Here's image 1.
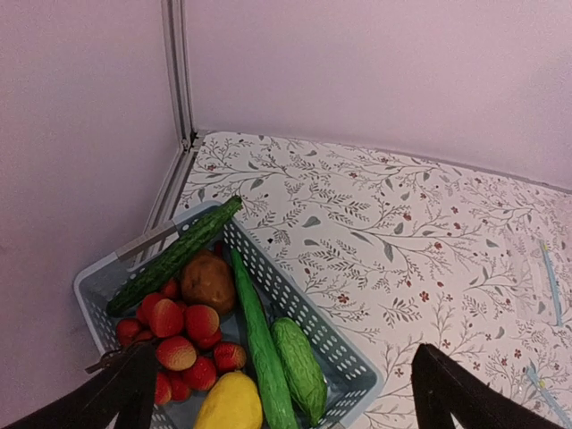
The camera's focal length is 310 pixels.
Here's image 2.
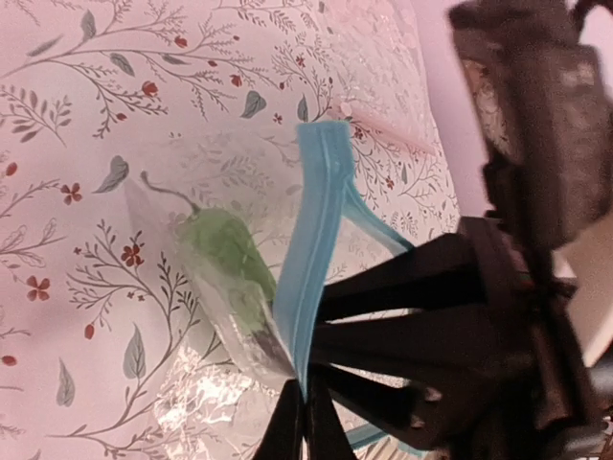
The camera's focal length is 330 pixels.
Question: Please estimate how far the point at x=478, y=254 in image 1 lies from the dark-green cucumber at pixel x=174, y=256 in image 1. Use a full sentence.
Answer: From the point at x=478, y=254 in image 1 to the dark-green cucumber at pixel x=174, y=256 in image 1 it is 49.1 centimetres.

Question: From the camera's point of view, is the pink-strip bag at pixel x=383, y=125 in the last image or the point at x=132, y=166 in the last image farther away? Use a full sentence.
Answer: Of the point at x=132, y=166 in the last image and the pink-strip bag at pixel x=383, y=125 in the last image, the one sitting further away is the pink-strip bag at pixel x=383, y=125 in the last image.

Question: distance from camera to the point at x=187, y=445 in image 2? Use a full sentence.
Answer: Seen from the camera, the point at x=187, y=445 in image 2 lies at a depth of 16.5 centimetres.

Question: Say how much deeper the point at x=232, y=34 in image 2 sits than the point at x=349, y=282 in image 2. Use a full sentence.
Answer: Relative to the point at x=349, y=282 in image 2, the point at x=232, y=34 in image 2 is further back by 13.7 centimetres.

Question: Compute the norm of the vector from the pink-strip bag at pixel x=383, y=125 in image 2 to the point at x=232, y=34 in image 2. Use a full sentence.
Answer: As the crow flies, the pink-strip bag at pixel x=383, y=125 in image 2 to the point at x=232, y=34 in image 2 is 21.5 centimetres.

